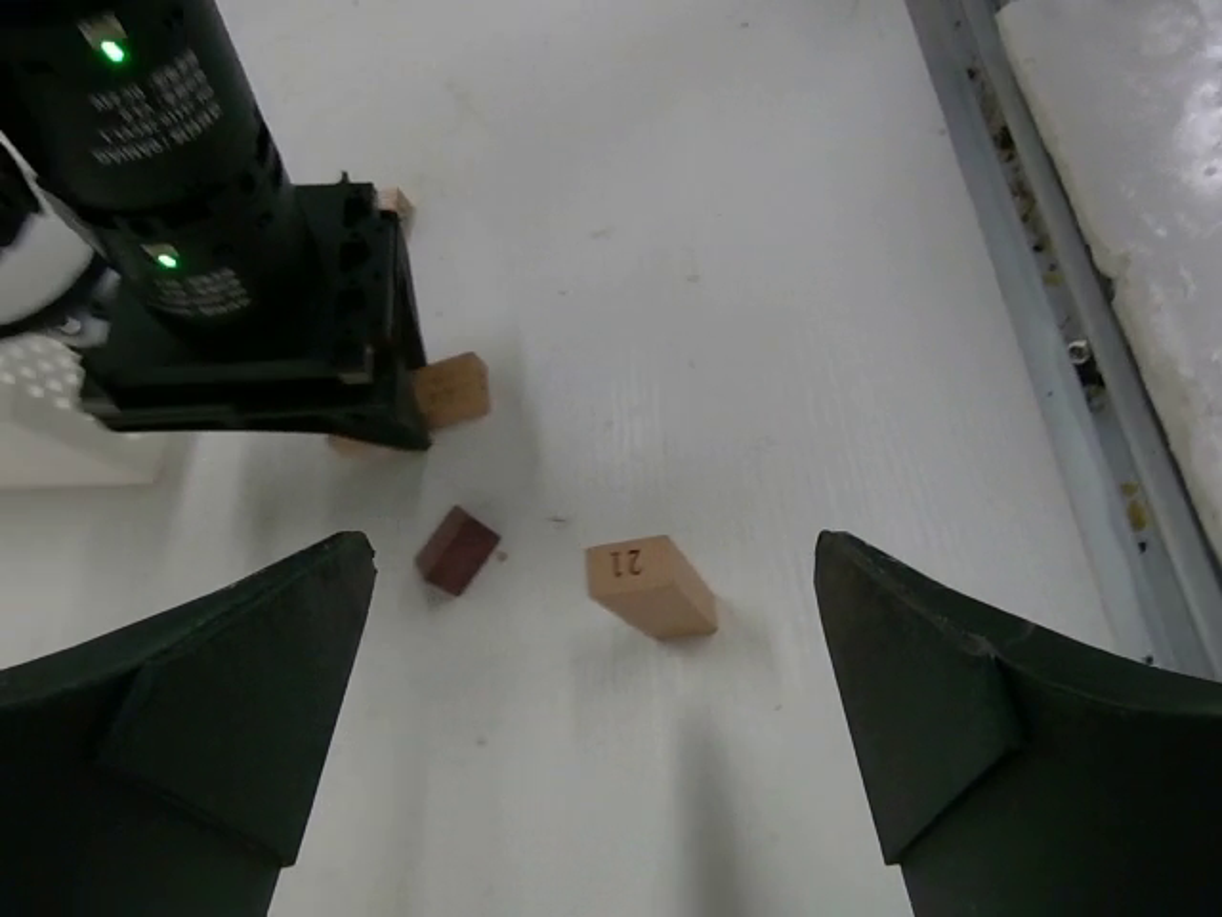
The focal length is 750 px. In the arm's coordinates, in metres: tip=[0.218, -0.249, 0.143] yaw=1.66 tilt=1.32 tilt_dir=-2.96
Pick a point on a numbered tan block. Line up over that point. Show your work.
Numbered tan block: pixel (642, 581)
Going straight down, the gripper lands at: (723, 655)
Error right in the image ≈ -0.005 m
Error up in the image ≈ 0.009 m
Image right, in the arm's axes = (cos(yaw), sin(yaw)) = (cos(1.66), sin(1.66)) = (-0.089, 0.996)
Image up, in the arm's axes = (-sin(yaw), cos(yaw)) = (-0.996, -0.089)
Move = error right × image right + error up × image up = -0.005 × (-0.089, 0.996) + 0.009 × (-0.996, -0.089) = (-0.009, -0.006) m
New position = tip + move = (0.218, -0.249) + (-0.009, -0.006) = (0.209, -0.255) m
Length of the move = √((-0.009)² + (-0.006)²) = 0.011 m
Already lined up (within 0.02 m)? 0.011 < 0.02, so yes
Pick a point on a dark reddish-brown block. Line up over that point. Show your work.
Dark reddish-brown block: pixel (464, 543)
Going straight down, the gripper lands at: (723, 655)
Error right in the image ≈ -0.093 m
Error up in the image ≈ 0.045 m
Image right, in the arm's axes = (cos(yaw), sin(yaw)) = (cos(1.66), sin(1.66)) = (-0.089, 0.996)
Image up, in the arm's axes = (-sin(yaw), cos(yaw)) = (-0.996, -0.089)
Move = error right × image right + error up × image up = -0.093 × (-0.089, 0.996) + 0.045 × (-0.996, -0.089) = (-0.037, -0.097) m
New position = tip + move = (0.218, -0.249) + (-0.037, -0.097) = (0.181, -0.346) m
Length of the move = √((-0.037)² + (-0.097)²) = 0.104 m
Already lined up (within 0.02 m)? 0.104 ≥ 0.02, so no
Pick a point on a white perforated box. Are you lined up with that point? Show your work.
White perforated box: pixel (52, 447)
Going straight down, the gripper lands at: (723, 655)
Error right in the image ≈ -0.284 m
Error up in the image ≈ 0.098 m
Image right, in the arm's axes = (cos(yaw), sin(yaw)) = (cos(1.66), sin(1.66)) = (-0.089, 0.996)
Image up, in the arm's axes = (-sin(yaw), cos(yaw)) = (-0.996, -0.089)
Move = error right × image right + error up × image up = -0.284 × (-0.089, 0.996) + 0.098 × (-0.996, -0.089) = (-0.072, -0.292) m
New position = tip + move = (0.218, -0.249) + (-0.072, -0.292) = (0.146, -0.541) m
Length of the move = √((-0.072)² + (-0.292)²) = 0.301 m
Lined up (within 0.02 m)? 0.301 ≥ 0.02, so no
